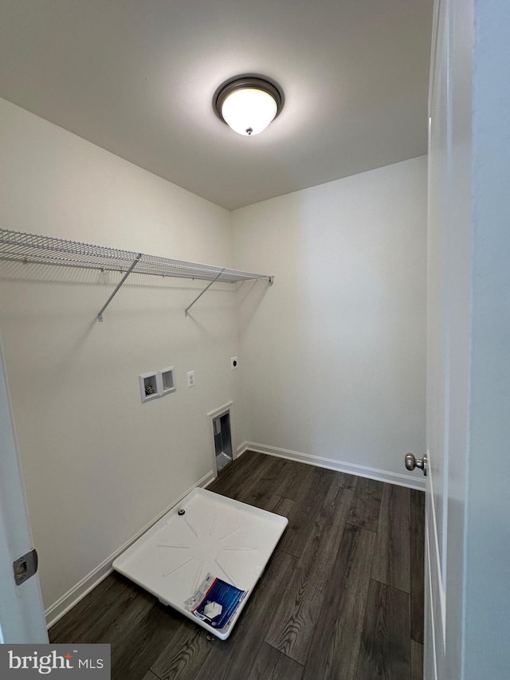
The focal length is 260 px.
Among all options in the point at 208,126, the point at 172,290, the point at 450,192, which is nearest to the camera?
the point at 450,192

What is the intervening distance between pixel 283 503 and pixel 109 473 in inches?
51.0

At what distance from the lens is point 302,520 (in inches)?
73.0

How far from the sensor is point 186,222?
213 cm

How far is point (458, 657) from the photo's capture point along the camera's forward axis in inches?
11.1

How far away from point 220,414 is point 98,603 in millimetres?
1413

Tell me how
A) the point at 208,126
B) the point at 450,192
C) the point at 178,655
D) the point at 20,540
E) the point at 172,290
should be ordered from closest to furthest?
the point at 450,192
the point at 20,540
the point at 178,655
the point at 208,126
the point at 172,290

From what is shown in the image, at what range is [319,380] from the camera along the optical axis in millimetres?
2424

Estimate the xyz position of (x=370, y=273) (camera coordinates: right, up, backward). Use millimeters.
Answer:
(953, 544, -2113)

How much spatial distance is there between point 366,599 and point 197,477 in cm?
141

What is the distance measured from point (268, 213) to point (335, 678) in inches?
117

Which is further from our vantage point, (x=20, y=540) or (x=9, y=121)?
(x=9, y=121)

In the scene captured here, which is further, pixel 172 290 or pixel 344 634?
pixel 172 290

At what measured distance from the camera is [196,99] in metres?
1.25

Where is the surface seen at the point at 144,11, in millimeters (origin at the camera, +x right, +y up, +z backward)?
(-385, 1147, -898)

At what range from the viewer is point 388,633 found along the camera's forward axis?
120 cm

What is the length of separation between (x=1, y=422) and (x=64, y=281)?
1.03 meters

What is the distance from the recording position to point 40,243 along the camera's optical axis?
118 cm

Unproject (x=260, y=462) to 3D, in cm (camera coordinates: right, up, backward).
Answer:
(5, -125, -262)

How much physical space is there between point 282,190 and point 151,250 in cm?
129

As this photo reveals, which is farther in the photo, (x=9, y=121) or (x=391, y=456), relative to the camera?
(x=391, y=456)

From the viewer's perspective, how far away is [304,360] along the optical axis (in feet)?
8.13

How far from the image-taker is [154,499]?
186cm
